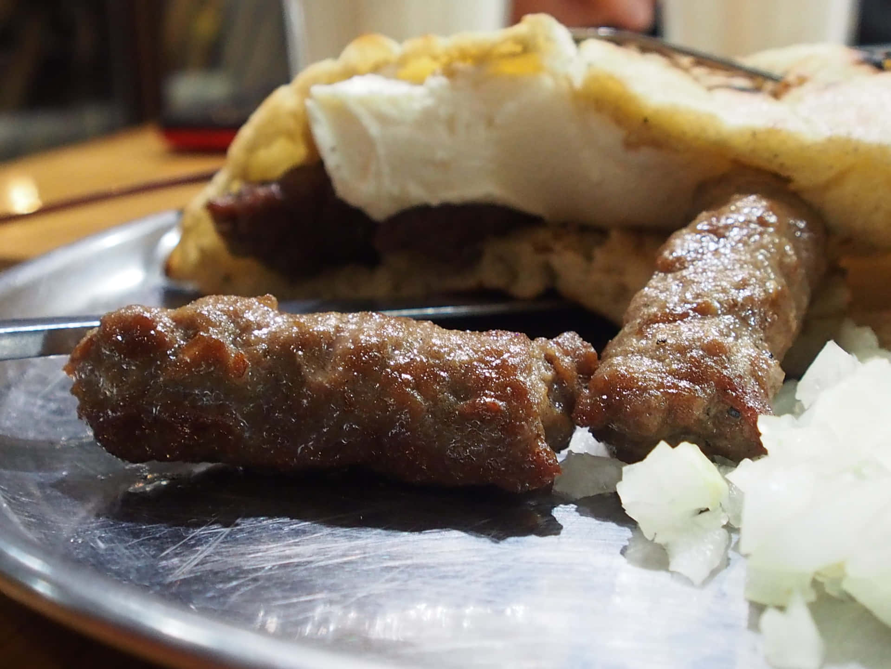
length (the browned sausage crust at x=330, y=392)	7.0 centimeters
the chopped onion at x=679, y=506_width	1.2 centimeters
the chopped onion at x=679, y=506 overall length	1.7 centimeters
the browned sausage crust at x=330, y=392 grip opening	2.1 centimeters
